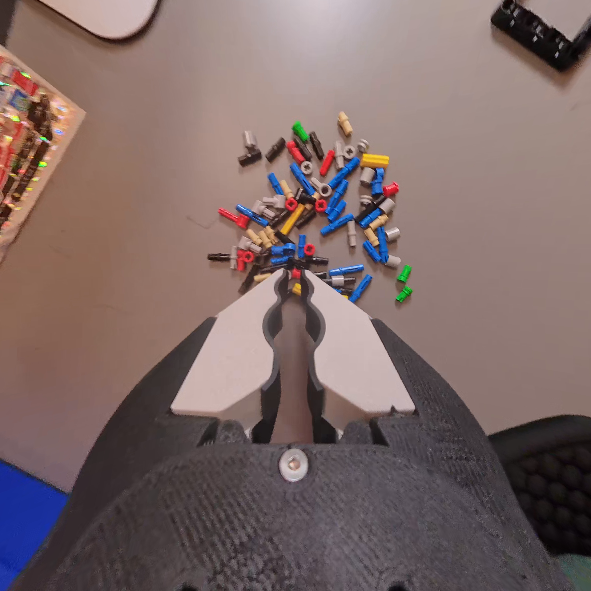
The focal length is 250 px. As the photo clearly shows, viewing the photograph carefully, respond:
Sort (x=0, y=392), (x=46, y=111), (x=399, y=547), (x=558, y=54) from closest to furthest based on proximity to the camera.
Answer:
(x=399, y=547) < (x=558, y=54) < (x=46, y=111) < (x=0, y=392)

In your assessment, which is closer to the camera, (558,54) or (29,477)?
(558,54)

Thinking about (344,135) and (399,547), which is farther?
(344,135)

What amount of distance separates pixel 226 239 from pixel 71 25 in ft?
0.536

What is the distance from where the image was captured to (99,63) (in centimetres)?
16.1

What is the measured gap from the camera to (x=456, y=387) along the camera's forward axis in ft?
0.612

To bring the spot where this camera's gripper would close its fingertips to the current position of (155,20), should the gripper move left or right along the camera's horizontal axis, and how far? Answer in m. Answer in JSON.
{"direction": "left", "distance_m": 0.088}

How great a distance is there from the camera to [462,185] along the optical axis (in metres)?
0.163

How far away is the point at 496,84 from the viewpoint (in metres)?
0.153

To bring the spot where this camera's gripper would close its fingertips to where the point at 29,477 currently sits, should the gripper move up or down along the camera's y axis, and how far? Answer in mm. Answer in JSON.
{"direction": "down", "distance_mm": 172}

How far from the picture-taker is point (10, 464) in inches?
8.56

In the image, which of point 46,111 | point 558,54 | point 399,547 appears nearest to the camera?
point 399,547

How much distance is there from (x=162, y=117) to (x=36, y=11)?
9.8 centimetres

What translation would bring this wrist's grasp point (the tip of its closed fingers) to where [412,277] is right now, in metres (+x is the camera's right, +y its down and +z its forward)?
(0.082, 0.002, 0.022)

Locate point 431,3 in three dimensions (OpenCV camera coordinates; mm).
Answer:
(81, -173, 147)

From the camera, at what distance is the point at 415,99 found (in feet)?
0.513

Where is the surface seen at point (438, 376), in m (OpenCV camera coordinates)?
(0.042, 0.024, 0.073)

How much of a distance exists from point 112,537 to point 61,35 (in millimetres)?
268

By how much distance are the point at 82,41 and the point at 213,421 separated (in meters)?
0.248

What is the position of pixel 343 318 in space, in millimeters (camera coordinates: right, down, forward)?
(19, 9, 96)

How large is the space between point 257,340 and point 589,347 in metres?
0.241

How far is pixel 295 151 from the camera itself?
6.32 inches

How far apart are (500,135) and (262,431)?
0.266 metres

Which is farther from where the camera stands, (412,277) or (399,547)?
(412,277)

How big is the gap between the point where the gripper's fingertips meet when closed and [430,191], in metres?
0.106

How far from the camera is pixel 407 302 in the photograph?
17.8cm

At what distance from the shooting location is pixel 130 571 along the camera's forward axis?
38 millimetres
